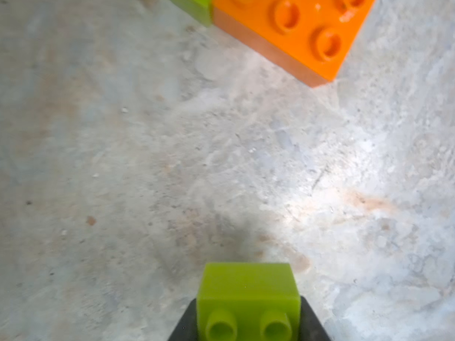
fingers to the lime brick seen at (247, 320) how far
It's 0.9 in.
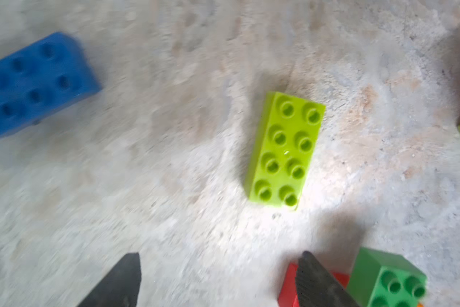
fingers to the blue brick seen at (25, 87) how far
It's 4.7 in.
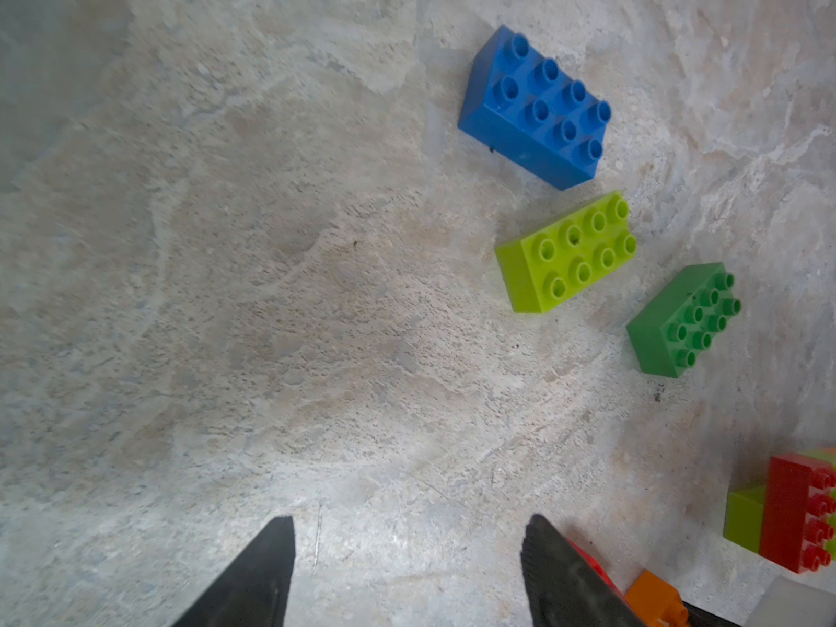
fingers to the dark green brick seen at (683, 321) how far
It's 7.1 in.
